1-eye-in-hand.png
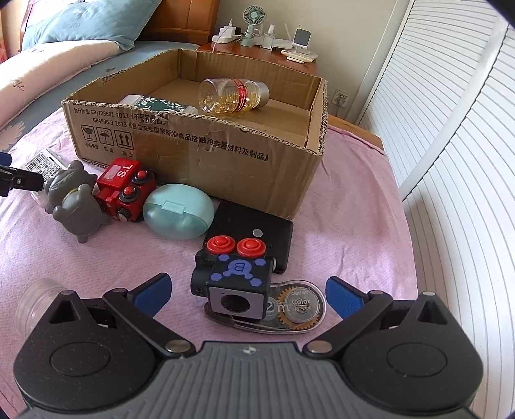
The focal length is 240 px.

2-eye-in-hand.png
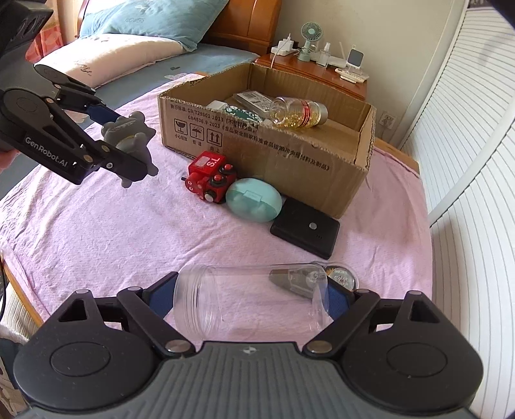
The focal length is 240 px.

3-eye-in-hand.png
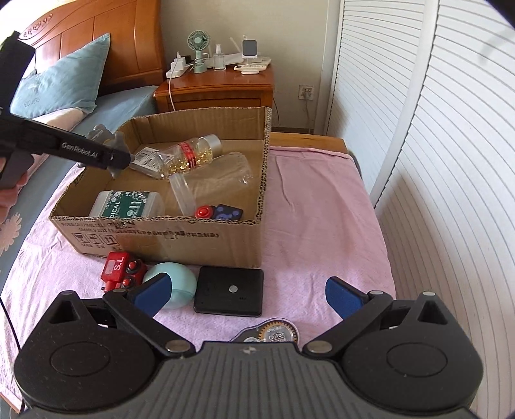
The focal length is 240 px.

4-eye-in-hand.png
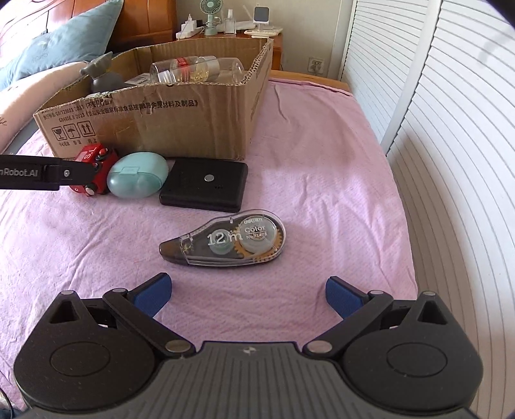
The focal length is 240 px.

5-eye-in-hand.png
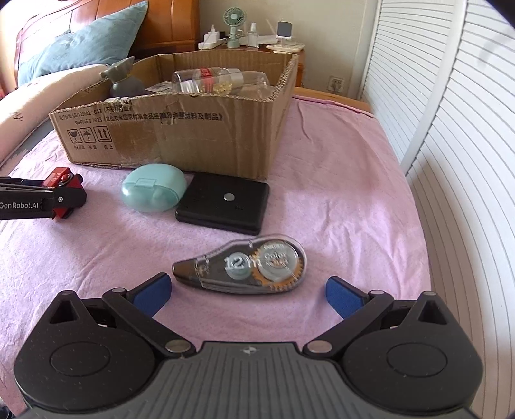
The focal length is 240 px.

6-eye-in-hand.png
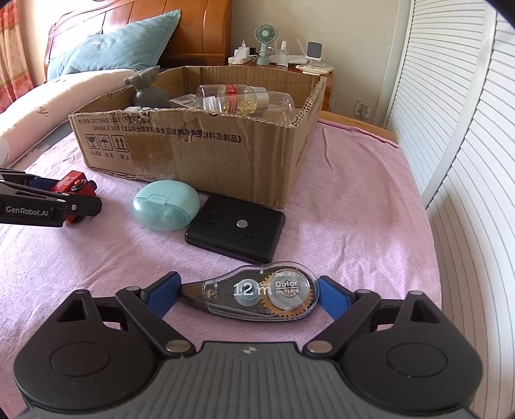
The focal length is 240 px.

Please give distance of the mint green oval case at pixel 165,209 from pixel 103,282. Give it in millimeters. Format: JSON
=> {"value_mm": 75}
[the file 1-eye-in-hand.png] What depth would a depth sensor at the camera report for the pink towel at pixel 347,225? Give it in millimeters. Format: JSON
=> {"value_mm": 229}
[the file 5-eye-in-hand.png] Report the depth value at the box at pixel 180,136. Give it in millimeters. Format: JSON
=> {"value_mm": 181}
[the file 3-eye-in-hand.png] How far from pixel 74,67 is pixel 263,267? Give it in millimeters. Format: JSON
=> {"value_mm": 1160}
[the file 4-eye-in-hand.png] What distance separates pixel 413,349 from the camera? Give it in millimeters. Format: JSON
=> {"value_mm": 47}
